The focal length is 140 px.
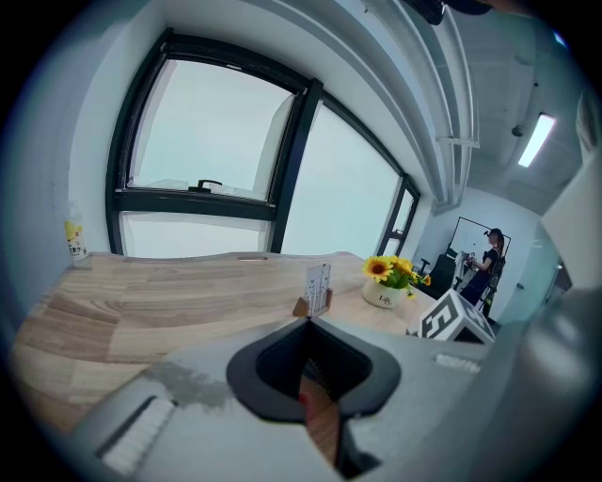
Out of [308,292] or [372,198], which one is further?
[372,198]

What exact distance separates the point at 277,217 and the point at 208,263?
0.468m

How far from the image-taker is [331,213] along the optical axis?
3.647 feet

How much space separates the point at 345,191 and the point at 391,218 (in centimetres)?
98.3

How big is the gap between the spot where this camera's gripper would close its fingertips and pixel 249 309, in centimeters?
25.3

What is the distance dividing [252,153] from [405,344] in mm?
895

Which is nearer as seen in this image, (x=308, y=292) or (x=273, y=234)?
(x=308, y=292)

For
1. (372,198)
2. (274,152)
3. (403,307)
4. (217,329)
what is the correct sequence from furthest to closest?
(372,198) → (274,152) → (403,307) → (217,329)

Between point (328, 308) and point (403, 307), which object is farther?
point (403, 307)

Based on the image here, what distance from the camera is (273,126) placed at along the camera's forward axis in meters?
0.667

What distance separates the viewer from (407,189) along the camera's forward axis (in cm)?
165.1

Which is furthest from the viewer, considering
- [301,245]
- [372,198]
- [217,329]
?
[372,198]

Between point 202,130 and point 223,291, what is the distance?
0.759 meters

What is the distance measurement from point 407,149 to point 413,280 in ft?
4.183

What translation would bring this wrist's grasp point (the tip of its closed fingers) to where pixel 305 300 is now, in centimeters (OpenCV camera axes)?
(-0.4, 7.3, 18.5)

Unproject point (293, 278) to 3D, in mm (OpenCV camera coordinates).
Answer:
(-33, 122, 477)

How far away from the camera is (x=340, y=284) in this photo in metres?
0.507

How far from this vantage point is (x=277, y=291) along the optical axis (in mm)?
390

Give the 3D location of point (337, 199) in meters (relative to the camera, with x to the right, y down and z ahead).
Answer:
(0.269, -0.349, 1.091)

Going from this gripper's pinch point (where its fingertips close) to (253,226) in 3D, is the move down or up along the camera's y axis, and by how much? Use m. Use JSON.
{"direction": "up", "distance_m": 0.151}

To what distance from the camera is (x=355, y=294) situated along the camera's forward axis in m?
0.466

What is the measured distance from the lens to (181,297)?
258mm

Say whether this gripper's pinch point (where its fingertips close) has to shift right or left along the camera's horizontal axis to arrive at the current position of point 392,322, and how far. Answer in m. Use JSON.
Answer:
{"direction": "right", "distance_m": 0.261}

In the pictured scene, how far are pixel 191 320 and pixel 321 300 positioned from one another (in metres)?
0.294

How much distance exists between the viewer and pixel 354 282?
543 mm

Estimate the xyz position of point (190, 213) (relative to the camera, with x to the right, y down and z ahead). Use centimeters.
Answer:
(-55.2, -14.4, 57.9)

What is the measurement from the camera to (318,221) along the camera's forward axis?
3.495 ft
